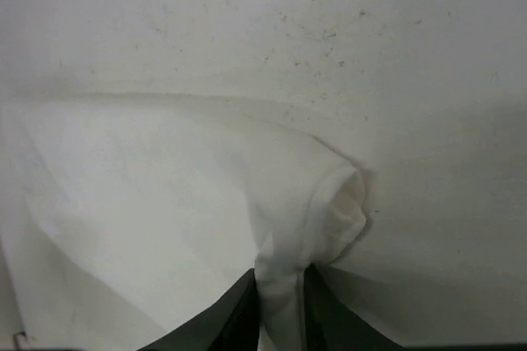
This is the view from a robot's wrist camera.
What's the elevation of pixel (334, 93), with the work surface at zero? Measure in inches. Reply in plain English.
It's 0.0 inches up.

